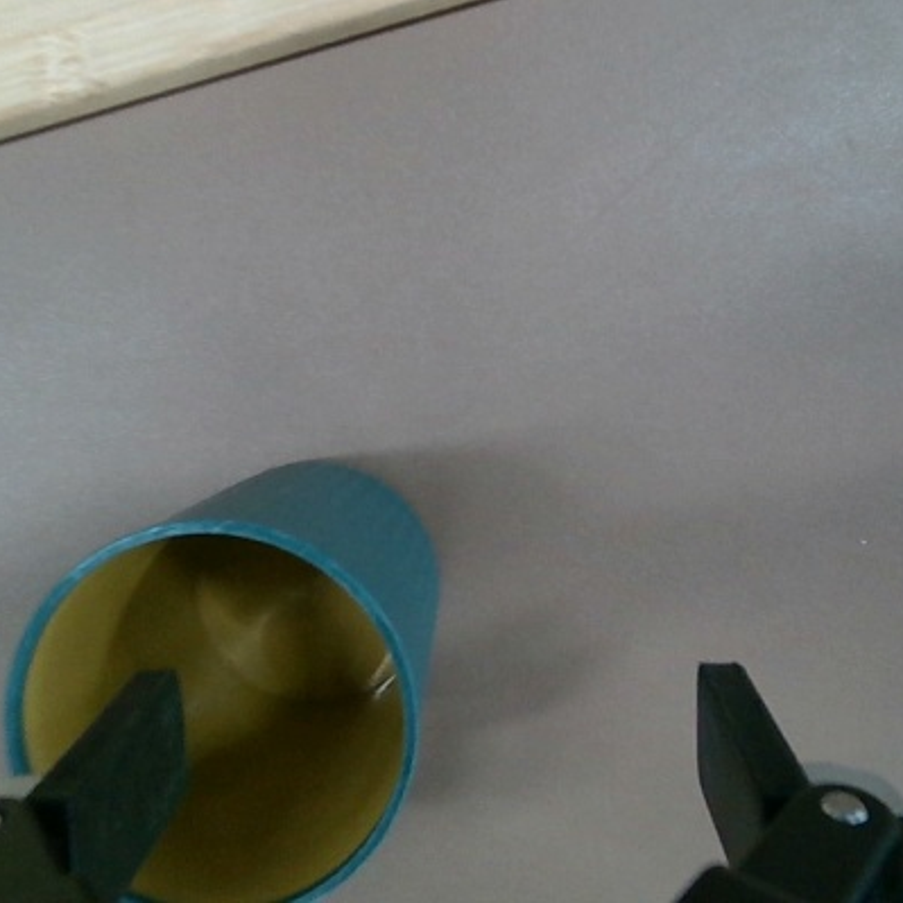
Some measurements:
Relative to the end effector, the cup falls on the left.
The forward offset of the cup from the gripper's fingertips along the gripper's pointing direction is 3.9 inches.
